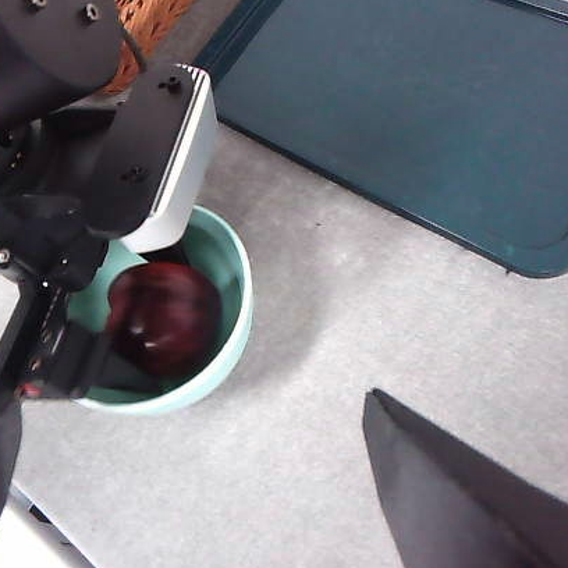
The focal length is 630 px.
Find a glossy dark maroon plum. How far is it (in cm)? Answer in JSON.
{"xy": [163, 319], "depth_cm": 30.5}
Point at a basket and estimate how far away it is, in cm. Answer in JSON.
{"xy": [151, 6], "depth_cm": 39.3}
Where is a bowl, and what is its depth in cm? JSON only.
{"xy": [213, 248], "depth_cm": 33.8}
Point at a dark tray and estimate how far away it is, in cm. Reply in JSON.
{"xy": [454, 95], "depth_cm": 37.4}
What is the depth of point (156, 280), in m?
0.312
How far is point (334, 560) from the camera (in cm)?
30.4
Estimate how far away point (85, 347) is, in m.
0.275
